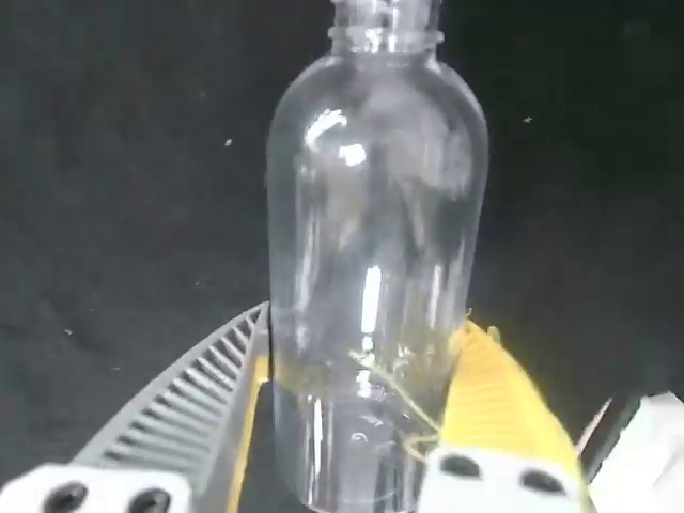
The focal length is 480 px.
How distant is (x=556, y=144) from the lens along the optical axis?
0.431ft

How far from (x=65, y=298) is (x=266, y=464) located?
0.092m

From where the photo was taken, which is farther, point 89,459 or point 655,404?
point 655,404

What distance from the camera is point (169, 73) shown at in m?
0.127

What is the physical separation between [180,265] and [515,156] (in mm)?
103

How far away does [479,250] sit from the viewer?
14.4 centimetres

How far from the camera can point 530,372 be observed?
162 mm

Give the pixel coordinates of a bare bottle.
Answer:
(374, 192)

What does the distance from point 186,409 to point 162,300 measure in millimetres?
71

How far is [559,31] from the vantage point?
0.120 meters

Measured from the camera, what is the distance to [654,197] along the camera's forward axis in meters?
0.136

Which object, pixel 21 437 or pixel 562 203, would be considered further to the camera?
pixel 21 437

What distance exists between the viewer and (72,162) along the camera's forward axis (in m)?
0.138

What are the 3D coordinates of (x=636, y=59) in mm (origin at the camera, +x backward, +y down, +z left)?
(-122, -48, -77)

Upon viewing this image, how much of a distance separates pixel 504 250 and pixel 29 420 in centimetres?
17.7

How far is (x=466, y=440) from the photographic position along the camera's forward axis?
0.084m

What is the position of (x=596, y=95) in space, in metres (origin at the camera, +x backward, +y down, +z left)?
(-0.126, -0.040, -0.069)
